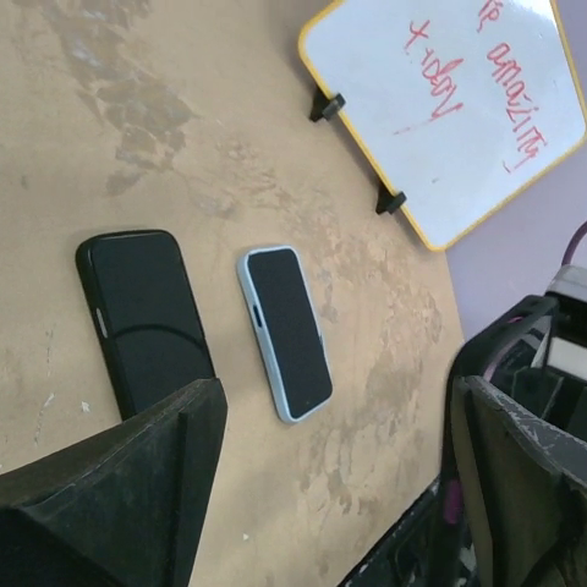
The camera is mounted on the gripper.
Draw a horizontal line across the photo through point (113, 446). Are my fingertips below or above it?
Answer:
above
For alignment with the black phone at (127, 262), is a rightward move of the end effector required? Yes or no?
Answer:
no
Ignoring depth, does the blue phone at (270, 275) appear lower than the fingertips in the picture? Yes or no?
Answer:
no
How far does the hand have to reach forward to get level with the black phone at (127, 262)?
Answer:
167 millimeters
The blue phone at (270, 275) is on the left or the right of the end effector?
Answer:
left
